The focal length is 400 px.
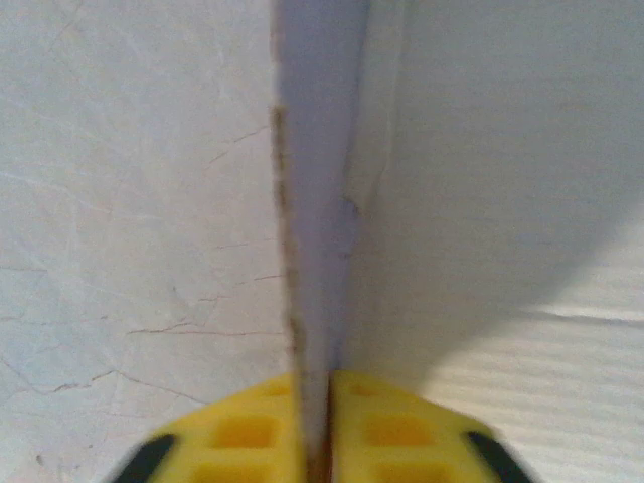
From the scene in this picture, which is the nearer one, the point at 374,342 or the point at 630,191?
the point at 630,191

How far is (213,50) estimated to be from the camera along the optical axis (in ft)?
0.290

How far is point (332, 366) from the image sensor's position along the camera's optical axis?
0.095 meters

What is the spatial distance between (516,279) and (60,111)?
0.119 meters

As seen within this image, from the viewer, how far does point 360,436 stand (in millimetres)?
64

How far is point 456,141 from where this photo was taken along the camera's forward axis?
3.13 inches

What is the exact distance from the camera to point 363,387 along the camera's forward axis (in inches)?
3.15

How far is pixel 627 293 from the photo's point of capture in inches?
3.05

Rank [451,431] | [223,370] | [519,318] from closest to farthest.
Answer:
[451,431], [519,318], [223,370]

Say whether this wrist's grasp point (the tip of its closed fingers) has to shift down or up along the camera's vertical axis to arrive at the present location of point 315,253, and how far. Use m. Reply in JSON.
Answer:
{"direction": "up", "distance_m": 0.033}

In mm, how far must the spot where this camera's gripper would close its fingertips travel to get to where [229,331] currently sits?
29

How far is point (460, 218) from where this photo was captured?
83 mm

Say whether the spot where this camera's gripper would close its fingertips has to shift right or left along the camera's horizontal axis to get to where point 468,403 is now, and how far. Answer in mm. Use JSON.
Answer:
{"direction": "right", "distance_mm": 35}

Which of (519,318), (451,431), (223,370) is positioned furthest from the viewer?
(223,370)

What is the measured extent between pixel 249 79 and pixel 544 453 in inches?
4.26

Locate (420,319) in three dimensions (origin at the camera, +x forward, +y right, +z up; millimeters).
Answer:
(90, 24, -17)

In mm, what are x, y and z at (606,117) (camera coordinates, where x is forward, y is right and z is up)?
(72, 53, 23)

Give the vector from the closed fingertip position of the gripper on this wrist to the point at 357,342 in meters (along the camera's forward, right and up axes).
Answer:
(0.003, 0.009, 0.011)

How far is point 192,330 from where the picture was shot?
10.8cm

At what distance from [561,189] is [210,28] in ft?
0.267

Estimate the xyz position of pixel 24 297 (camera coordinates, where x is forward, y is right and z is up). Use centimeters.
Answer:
(12.2, -9.1, -1.7)

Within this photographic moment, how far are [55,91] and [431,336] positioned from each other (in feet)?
0.370

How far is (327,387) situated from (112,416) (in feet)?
0.269

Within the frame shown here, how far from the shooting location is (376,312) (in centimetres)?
9.2

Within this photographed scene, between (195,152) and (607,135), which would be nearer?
(607,135)

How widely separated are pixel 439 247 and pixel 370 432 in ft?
0.131

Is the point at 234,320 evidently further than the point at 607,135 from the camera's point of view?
Yes
